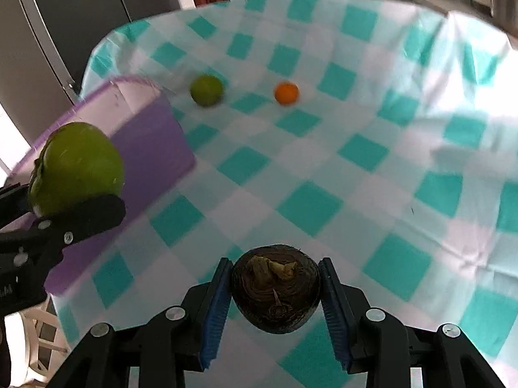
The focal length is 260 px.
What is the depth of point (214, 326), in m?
0.079
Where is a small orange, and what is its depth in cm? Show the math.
Location: (287, 92)
Opposite edges: (273, 95), (299, 91)
Apparent size = sqrt((299 - 273)^2 + (95 - 91)^2) = 26 px
Actual size: about 4.3 cm
Depth = focal length * actual size / apparent size = 260 * 4.3 / 26 = 43.0 cm
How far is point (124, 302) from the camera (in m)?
0.243
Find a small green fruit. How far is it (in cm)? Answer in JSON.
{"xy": [207, 90], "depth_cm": 42.9}
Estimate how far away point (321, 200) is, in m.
0.286
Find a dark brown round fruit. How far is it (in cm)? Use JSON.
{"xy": [276, 293], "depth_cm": 10.3}
